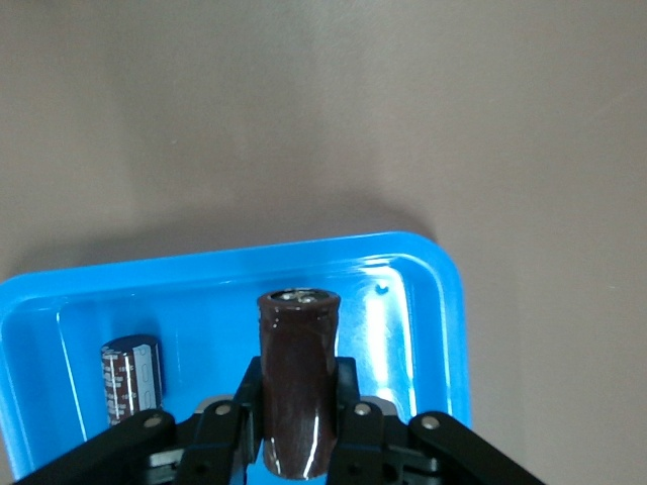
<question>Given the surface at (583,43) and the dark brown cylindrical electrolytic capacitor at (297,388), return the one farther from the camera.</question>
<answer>the surface at (583,43)</answer>
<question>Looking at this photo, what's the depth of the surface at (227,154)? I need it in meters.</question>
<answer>about 0.226 meters</answer>
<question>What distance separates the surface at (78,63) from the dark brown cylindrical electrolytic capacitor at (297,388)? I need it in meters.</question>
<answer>about 0.218 meters</answer>
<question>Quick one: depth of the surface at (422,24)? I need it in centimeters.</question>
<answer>about 21.5 centimeters</answer>
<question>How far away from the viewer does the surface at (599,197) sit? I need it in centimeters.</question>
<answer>about 22.9 centimeters</answer>
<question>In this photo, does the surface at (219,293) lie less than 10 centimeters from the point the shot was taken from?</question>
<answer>no</answer>
